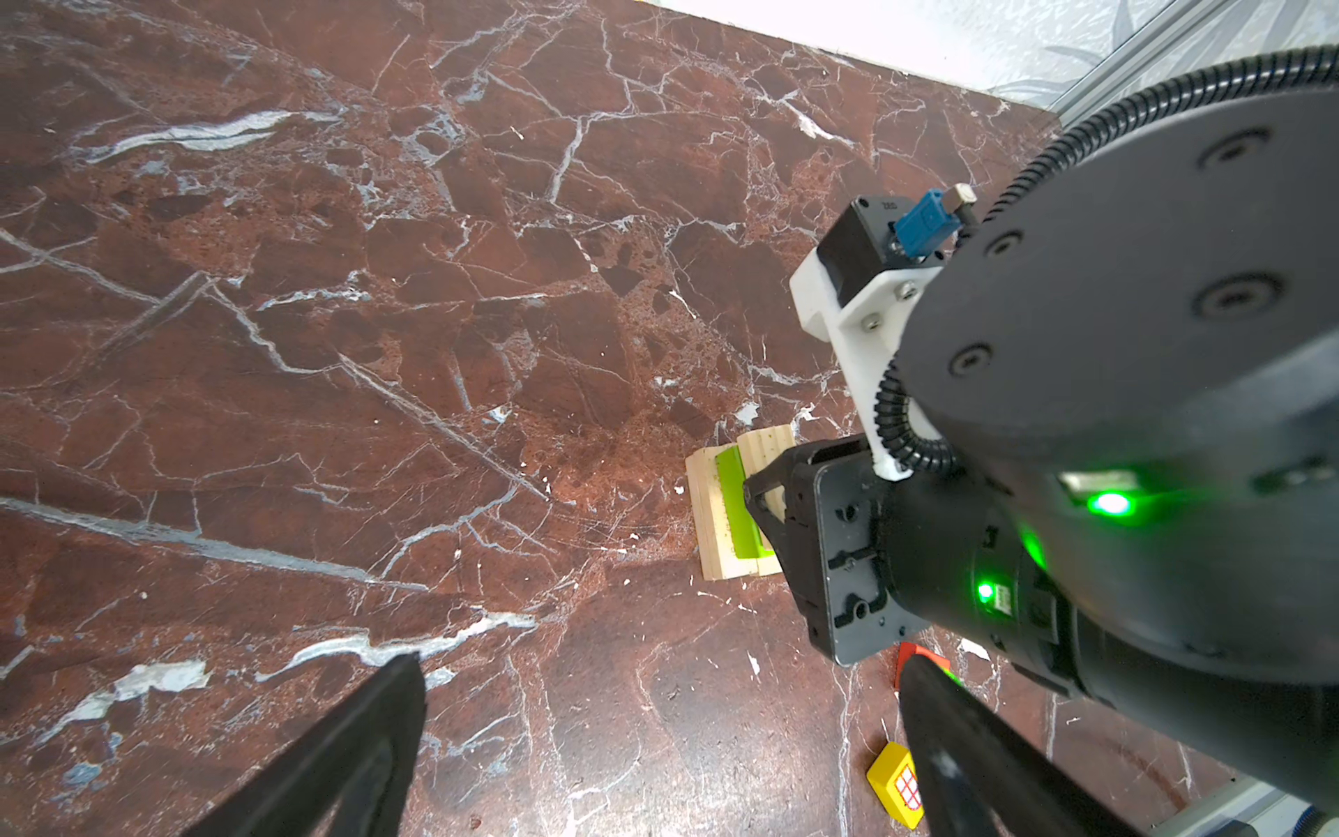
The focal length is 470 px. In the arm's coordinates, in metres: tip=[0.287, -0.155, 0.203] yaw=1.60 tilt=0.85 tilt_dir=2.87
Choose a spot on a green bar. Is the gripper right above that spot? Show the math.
Green bar: at (746, 538)
Going straight down, the gripper lands at: (550, 628)
Error right in the picture: about 0.102 m
Error up in the picture: about 0.045 m
Picture right, in the arm's axes = (cos(yaw), sin(yaw)) = (cos(1.60), sin(1.60)) = (-0.029, 1.000)
Picture up, in the arm's axes = (-sin(yaw), cos(yaw)) = (-1.000, -0.029)
Move = error right * picture right + error up * picture up = 0.102 * (-0.029, 1.000) + 0.045 * (-1.000, -0.029) = (-0.048, 0.101) m
Goal = tip + move = (0.287, -0.155) + (-0.048, 0.101) = (0.239, -0.054) m
Distance to move = sqrt((-0.048)^2 + 0.101^2) = 0.112 m
Lined up (within 0.02 m)? 0.112 >= 0.02, so no
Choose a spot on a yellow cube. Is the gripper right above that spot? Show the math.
Yellow cube: at (890, 777)
Going straight down, the gripper lands at: (550, 628)
Error right in the picture: about 0.214 m
Error up in the picture: about -0.084 m
Picture right, in the arm's axes = (cos(yaw), sin(yaw)) = (cos(1.60), sin(1.60)) = (-0.029, 1.000)
Picture up, in the arm's axes = (-sin(yaw), cos(yaw)) = (-1.000, -0.029)
Move = error right * picture right + error up * picture up = 0.214 * (-0.029, 1.000) + (-0.084) * (-1.000, -0.029) = (0.078, 0.216) m
Goal = tip + move = (0.287, -0.155) + (0.078, 0.216) = (0.365, 0.061) m
Distance to move = sqrt(0.078^2 + 0.216^2) = 0.230 m
Lined up (within 0.02 m)? 0.230 >= 0.02, so no
